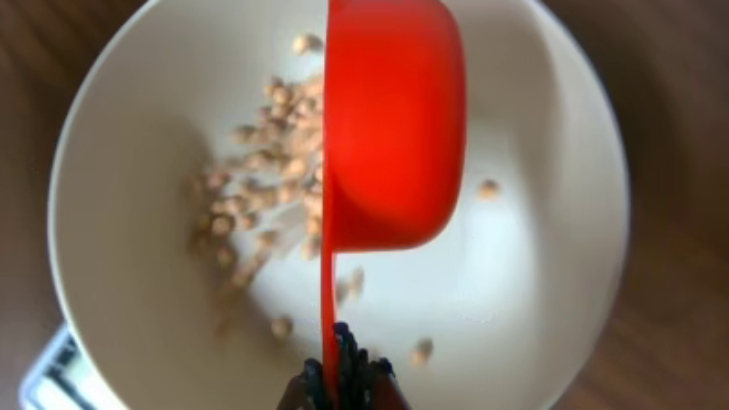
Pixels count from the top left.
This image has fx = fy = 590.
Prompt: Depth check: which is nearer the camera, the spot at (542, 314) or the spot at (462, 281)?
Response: The spot at (542, 314)

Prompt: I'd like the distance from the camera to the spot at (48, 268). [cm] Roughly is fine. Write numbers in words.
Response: Twenty-eight centimetres

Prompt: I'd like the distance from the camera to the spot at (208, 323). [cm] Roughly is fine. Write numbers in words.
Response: Twenty-two centimetres

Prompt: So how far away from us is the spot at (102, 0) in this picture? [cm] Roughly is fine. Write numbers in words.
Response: Thirty centimetres

